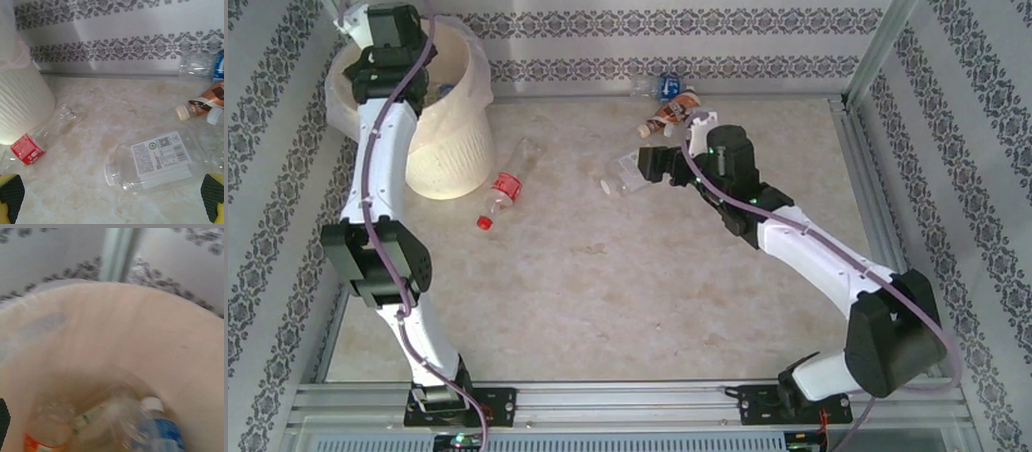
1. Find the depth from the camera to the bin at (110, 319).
24.1 cm.
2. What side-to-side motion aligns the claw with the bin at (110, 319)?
Left: 1.0 cm.
